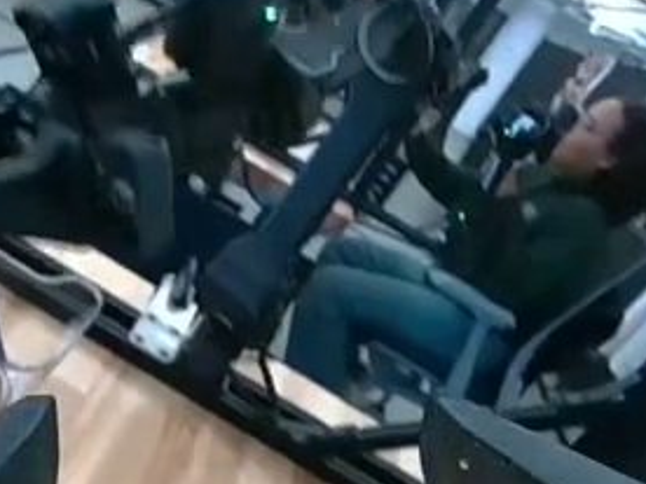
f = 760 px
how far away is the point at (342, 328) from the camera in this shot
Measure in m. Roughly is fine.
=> 2.35m.
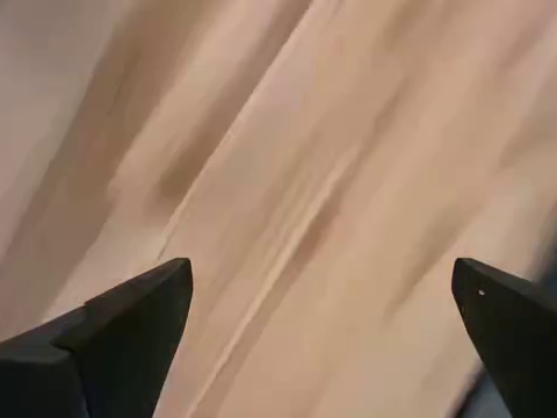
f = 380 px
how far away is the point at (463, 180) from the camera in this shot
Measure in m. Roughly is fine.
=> 0.32m.
